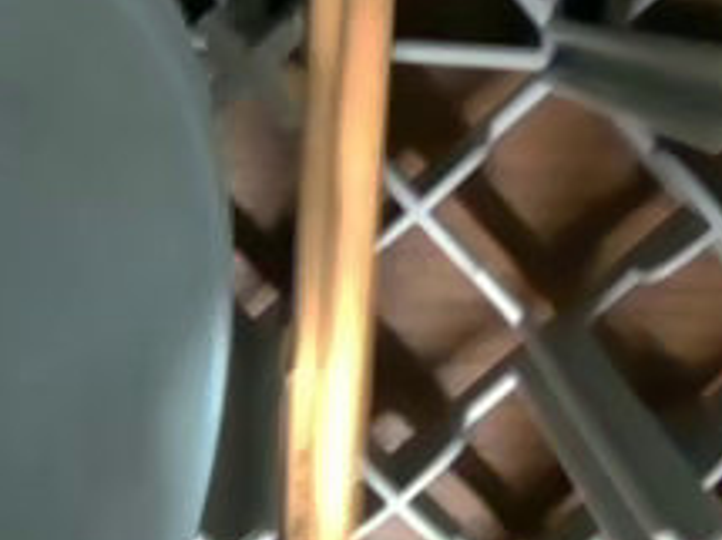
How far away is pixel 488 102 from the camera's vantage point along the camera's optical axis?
0.192 metres

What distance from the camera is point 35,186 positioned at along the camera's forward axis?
7.6 cm

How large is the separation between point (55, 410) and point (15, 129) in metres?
0.022

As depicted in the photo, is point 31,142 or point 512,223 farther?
point 512,223

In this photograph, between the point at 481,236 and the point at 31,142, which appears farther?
the point at 481,236

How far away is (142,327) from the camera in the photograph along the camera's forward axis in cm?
8.8

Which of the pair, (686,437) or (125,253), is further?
(686,437)

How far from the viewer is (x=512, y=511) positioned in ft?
0.728

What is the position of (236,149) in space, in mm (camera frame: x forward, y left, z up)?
(198, 22, 22)

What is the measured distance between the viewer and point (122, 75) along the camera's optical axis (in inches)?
3.12

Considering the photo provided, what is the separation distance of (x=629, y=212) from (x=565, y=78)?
4.2cm

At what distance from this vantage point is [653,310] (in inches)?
8.29

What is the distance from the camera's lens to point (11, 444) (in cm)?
8.0

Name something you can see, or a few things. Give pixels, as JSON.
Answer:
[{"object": "chopstick", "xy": [344, 243]}]

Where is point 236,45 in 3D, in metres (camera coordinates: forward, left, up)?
(0.184, 0.020, 0.038)

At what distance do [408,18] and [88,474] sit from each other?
120 millimetres

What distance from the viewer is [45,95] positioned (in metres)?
0.074

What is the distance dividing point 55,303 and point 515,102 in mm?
122
